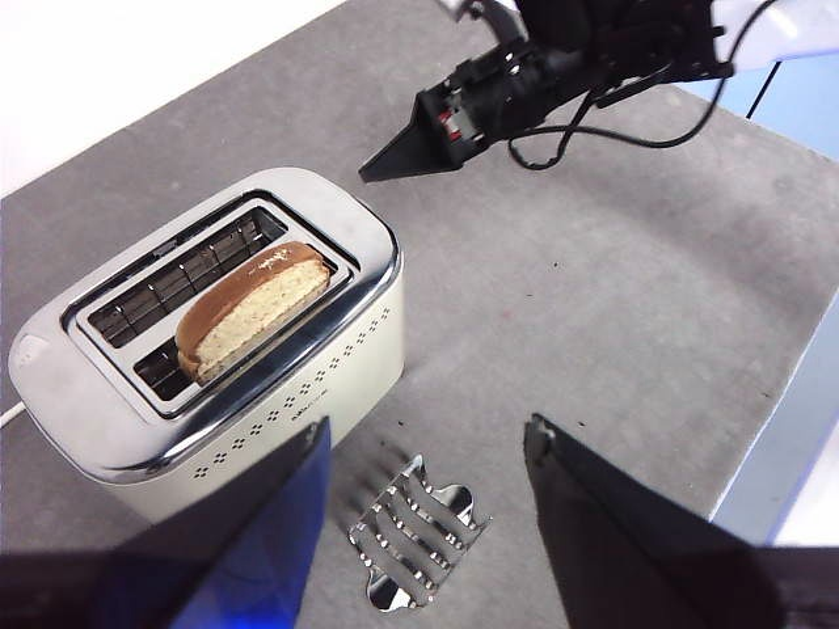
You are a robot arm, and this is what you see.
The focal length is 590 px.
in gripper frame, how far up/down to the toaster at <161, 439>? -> Move 11.6 cm down.
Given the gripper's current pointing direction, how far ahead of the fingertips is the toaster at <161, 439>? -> Close to 19.2 cm.
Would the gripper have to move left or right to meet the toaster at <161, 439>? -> Looks like left.
